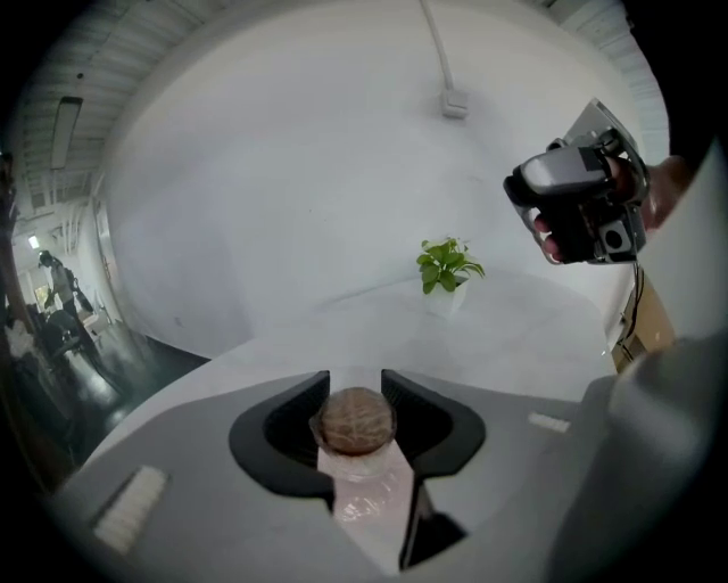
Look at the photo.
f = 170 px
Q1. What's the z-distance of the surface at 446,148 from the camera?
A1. Roughly 46.2 cm.

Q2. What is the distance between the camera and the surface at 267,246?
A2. Roughly 65.6 cm.

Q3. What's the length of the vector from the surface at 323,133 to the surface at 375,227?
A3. Roughly 39.8 cm.

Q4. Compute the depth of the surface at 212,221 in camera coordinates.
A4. Roughly 63.3 cm.

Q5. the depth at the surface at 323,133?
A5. Roughly 47.9 cm.

